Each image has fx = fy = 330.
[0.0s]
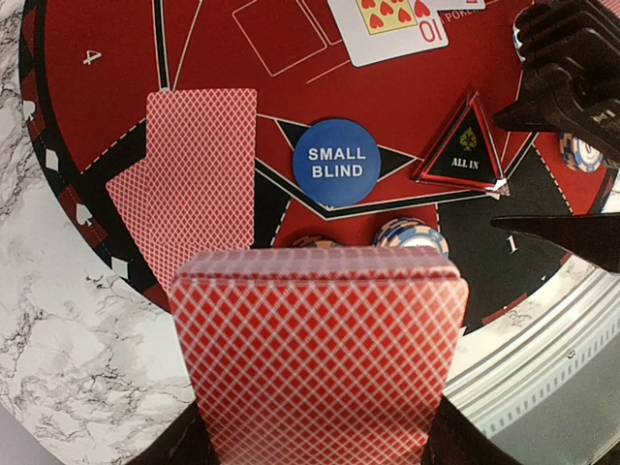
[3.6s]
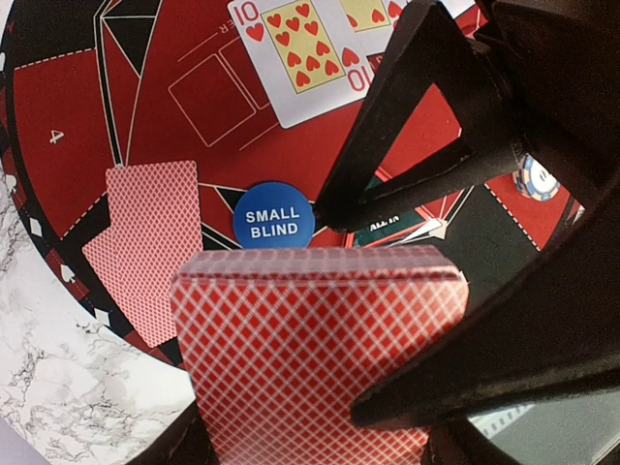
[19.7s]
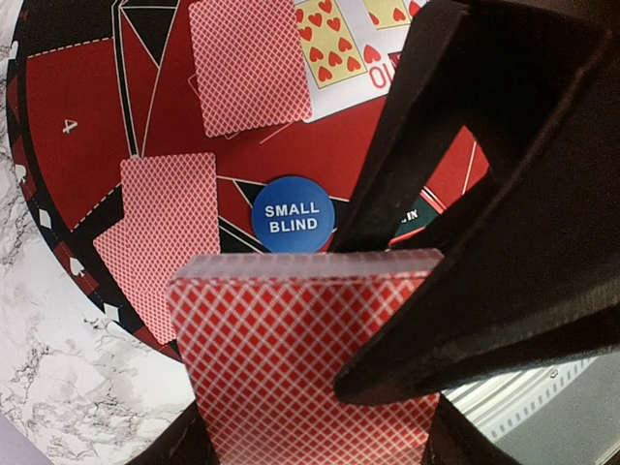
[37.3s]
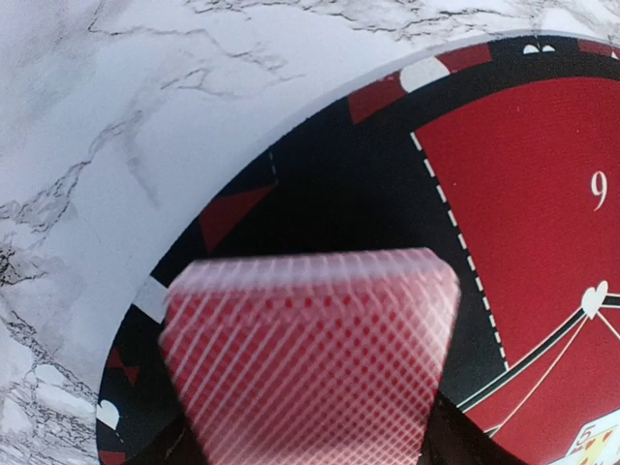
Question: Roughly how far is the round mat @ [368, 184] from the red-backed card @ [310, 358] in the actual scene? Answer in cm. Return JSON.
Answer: {"value_cm": 4.3}

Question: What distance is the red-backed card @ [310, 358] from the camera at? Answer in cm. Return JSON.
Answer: {"value_cm": 6.7}

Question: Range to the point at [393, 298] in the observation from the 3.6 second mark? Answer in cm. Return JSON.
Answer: {"value_cm": 6.3}

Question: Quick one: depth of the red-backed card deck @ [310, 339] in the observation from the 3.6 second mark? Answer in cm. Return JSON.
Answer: {"value_cm": 6.5}

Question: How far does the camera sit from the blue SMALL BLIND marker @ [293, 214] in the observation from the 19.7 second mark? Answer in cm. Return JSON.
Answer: {"value_cm": 19.0}

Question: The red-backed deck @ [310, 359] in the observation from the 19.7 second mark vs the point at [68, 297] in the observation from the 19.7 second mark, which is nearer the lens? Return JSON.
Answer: {"value": "red-backed deck @ [310, 359] in the observation from the 19.7 second mark"}

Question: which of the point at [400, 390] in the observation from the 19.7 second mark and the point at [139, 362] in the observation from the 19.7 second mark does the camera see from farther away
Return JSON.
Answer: {"value": "point at [139, 362] in the observation from the 19.7 second mark"}

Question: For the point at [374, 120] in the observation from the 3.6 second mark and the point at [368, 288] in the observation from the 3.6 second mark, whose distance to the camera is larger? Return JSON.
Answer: {"value": "point at [374, 120] in the observation from the 3.6 second mark"}

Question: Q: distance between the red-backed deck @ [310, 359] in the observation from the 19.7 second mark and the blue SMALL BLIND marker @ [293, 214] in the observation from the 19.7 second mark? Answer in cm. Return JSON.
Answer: {"value_cm": 12.9}

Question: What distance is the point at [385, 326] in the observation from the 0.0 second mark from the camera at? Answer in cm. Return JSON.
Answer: {"value_cm": 6.4}

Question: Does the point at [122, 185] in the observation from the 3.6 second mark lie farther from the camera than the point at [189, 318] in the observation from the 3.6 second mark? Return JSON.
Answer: {"value": true}

